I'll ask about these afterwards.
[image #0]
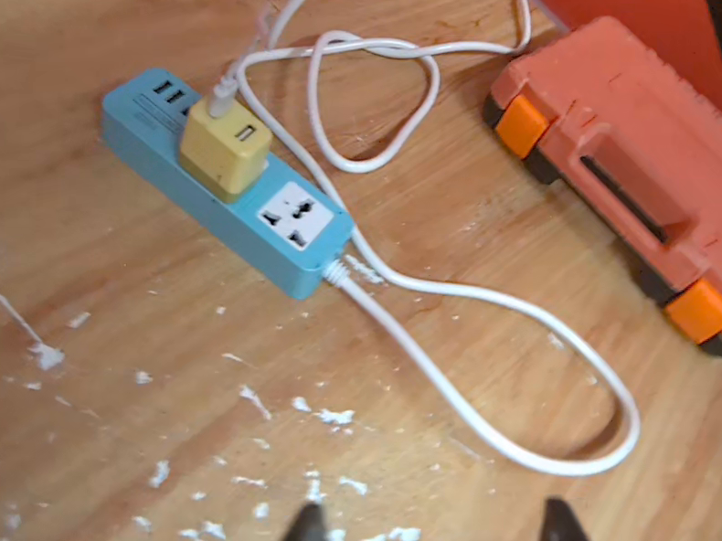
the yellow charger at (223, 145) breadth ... 47 millimeters
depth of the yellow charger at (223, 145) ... 318 millimeters
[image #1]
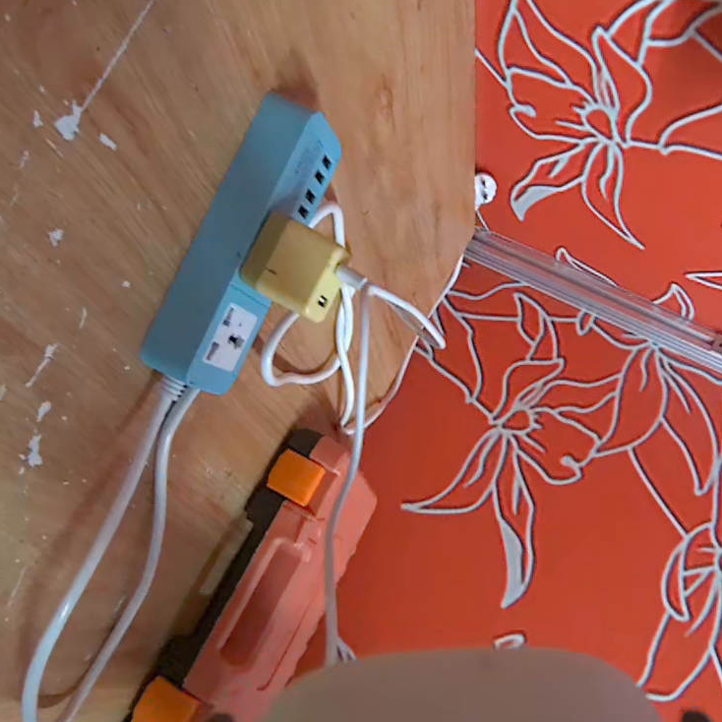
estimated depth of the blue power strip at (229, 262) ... 355 millimeters
